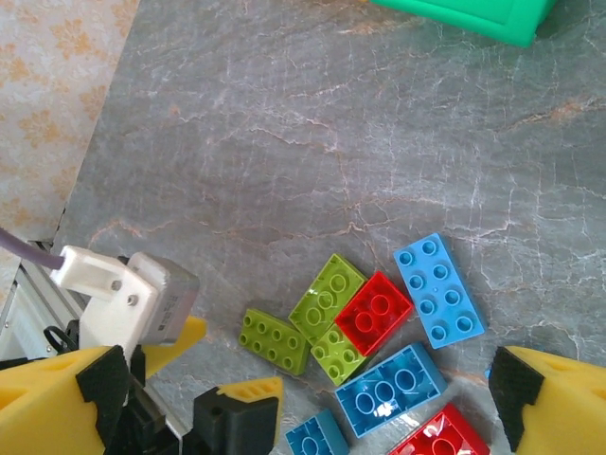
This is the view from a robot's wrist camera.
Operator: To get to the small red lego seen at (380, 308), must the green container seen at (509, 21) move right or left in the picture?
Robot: left
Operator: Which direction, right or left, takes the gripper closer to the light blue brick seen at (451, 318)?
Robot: right
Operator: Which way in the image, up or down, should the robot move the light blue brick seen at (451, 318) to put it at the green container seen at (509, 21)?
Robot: up
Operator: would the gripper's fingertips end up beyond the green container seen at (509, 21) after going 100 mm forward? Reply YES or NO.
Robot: NO
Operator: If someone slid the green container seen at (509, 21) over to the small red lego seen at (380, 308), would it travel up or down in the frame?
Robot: down
